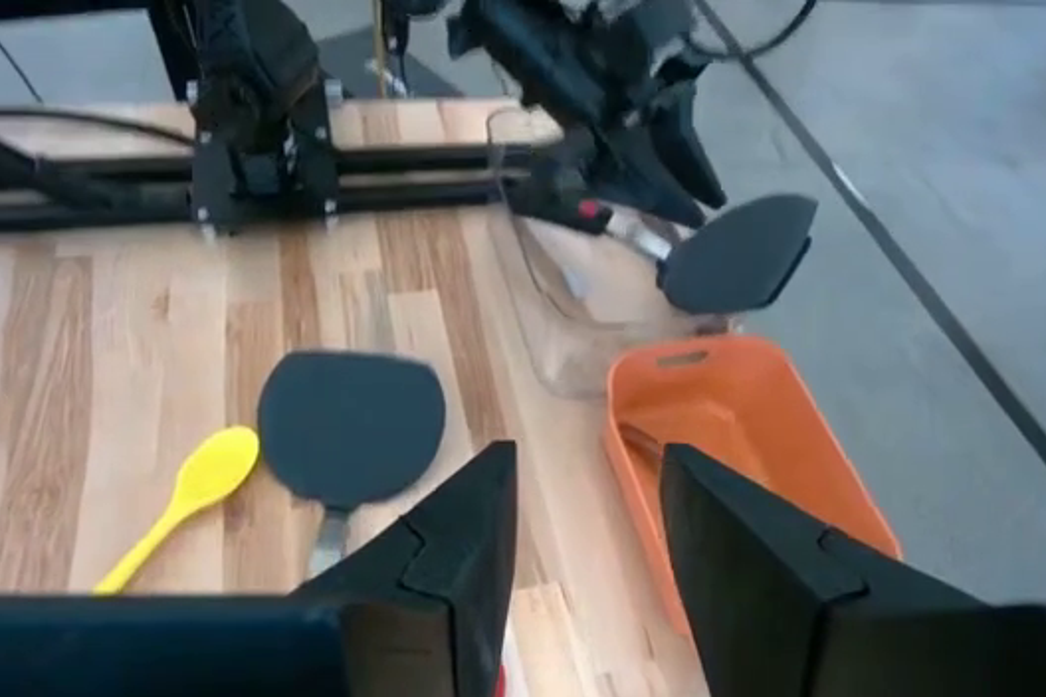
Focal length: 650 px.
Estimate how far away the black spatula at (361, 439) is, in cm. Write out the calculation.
Real size: about 12.4 cm
Opposite edges: (276, 474), (445, 405)
Apparent size = sqrt((445 - 276)^2 + (474 - 405)^2) = 183 px
Depth = focal length * real size / apparent size = 650 * 12.4 / 183 = 44.0 cm
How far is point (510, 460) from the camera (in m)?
0.10
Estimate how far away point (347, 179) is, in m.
0.63
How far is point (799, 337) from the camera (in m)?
1.82
